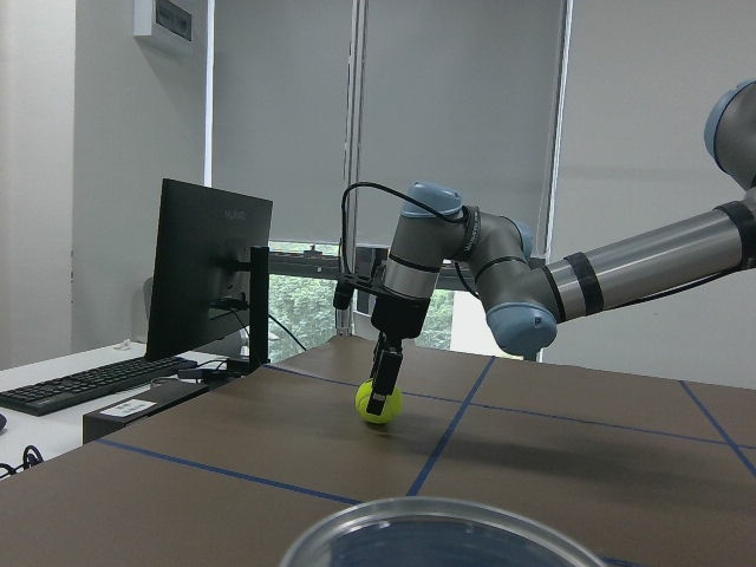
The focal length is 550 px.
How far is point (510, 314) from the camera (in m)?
0.666
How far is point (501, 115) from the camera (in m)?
2.421
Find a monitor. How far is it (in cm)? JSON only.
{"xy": [210, 229], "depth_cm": 108.3}
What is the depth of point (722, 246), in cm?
63.6
